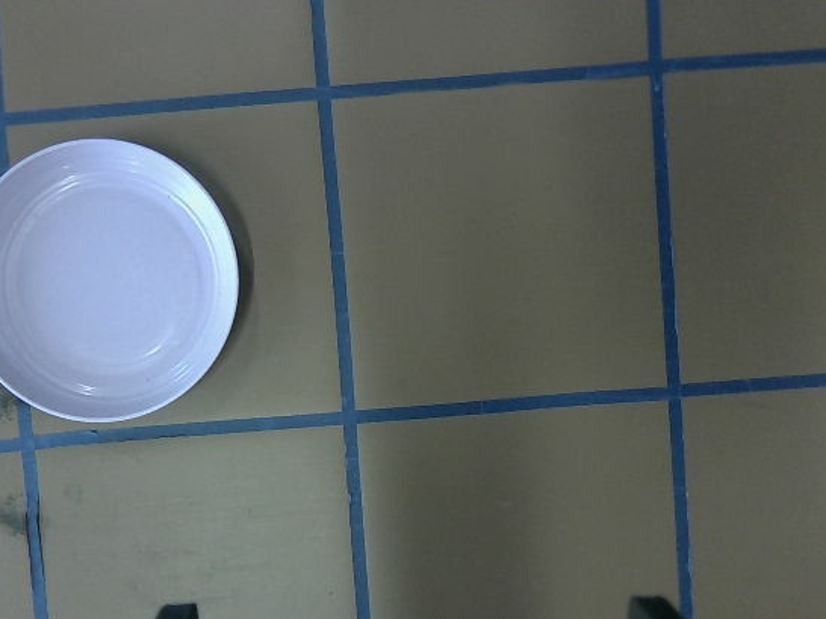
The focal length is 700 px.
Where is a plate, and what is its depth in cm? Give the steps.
Position in the image: (99, 265)
Endpoints: (98, 139), (98, 421)
Apparent size = 421 - 139 = 282 px
Actual size: about 19.9 cm
Depth = focal length * actual size / apparent size = 700 * 19.9 / 282 = 49.4 cm
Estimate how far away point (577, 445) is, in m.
0.52
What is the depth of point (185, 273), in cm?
51.3
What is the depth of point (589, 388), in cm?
51.6
